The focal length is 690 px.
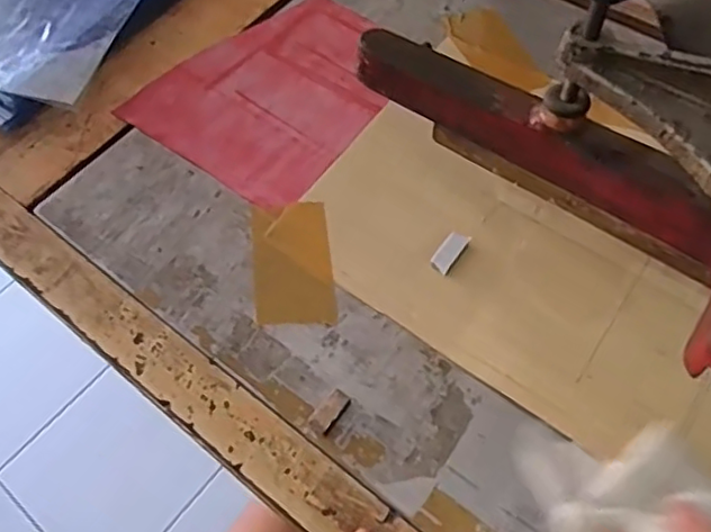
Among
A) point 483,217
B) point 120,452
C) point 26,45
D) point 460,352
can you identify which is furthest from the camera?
point 120,452

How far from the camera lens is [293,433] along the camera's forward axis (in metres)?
0.38

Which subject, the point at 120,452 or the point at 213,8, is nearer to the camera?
the point at 213,8

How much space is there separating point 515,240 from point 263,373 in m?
0.17

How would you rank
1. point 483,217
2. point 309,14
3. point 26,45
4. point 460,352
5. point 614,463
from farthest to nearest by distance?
point 309,14, point 26,45, point 483,217, point 460,352, point 614,463

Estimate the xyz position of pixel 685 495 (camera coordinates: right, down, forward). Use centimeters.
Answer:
(15.5, 10.7, 34.7)

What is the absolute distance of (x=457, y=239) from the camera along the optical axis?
16.78 inches

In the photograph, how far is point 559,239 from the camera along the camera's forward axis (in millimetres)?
437

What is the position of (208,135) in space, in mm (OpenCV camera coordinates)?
(-104, -93, 475)

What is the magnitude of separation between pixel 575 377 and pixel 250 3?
38.2 centimetres

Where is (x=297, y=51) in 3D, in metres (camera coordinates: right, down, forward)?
(-0.046, -0.169, 0.524)

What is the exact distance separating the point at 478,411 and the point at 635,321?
0.11 metres

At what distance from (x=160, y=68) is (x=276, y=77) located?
9.0cm

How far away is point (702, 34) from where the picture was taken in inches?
13.29

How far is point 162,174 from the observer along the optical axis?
1.506ft

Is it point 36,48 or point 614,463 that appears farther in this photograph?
point 36,48

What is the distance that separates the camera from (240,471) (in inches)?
14.63

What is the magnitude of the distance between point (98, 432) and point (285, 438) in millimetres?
1057

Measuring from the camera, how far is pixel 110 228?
0.43 m

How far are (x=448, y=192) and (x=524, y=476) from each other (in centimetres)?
17.6

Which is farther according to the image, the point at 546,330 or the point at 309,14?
the point at 309,14

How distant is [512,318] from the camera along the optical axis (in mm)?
407

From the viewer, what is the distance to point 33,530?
49.55 inches
